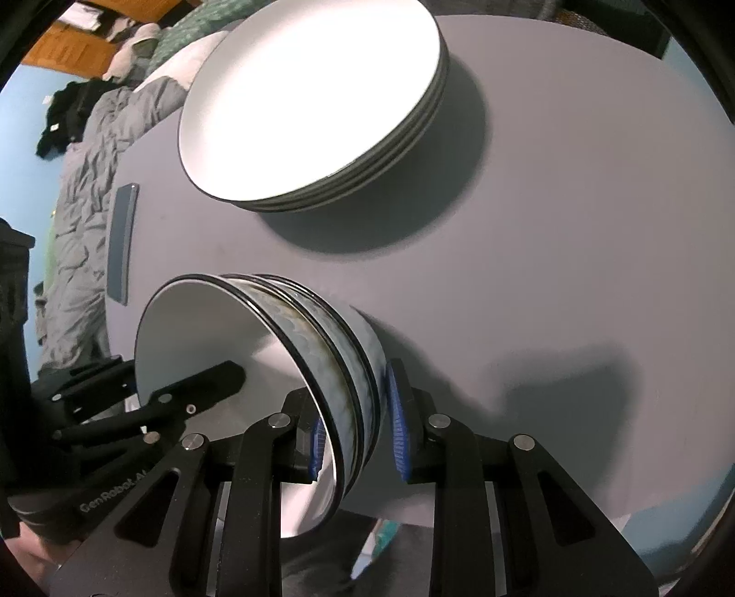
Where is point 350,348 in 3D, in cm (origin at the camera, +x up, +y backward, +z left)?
(-1.9, -10.4, 0.2)

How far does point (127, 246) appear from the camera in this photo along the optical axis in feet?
0.860

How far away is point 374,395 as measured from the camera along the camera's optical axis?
0.349 feet

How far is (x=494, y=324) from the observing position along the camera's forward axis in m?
0.137

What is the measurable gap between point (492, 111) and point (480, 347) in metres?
0.136

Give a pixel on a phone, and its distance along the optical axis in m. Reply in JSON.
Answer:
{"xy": [122, 244], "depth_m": 0.261}

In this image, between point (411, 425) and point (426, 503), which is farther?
point (426, 503)

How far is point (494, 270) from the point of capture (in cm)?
13.5

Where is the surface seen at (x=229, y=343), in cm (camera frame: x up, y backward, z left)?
(-2.5, -14.5, 7.1)

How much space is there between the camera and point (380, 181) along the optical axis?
0.153m

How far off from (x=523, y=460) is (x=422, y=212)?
0.127 meters

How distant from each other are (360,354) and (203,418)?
10.2 cm

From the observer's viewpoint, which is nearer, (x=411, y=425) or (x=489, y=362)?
(x=411, y=425)

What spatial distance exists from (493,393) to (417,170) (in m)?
0.131

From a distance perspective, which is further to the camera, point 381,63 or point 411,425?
point 381,63

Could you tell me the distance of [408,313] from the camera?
0.153 m

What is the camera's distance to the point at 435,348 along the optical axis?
149 mm

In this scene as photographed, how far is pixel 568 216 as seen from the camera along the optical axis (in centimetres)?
11.7
